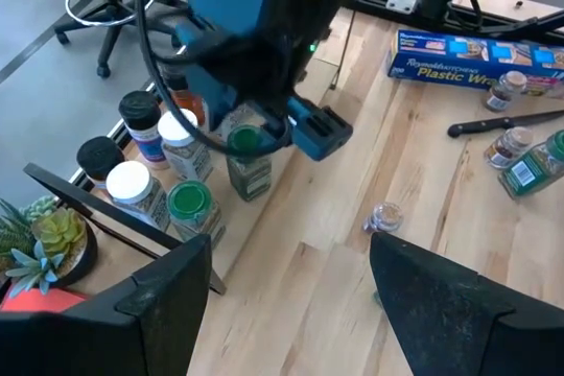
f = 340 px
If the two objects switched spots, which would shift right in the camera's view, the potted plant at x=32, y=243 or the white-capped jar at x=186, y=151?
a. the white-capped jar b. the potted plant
b.
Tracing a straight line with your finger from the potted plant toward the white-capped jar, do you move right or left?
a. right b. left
a.
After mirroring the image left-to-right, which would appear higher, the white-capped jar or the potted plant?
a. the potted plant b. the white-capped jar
b.
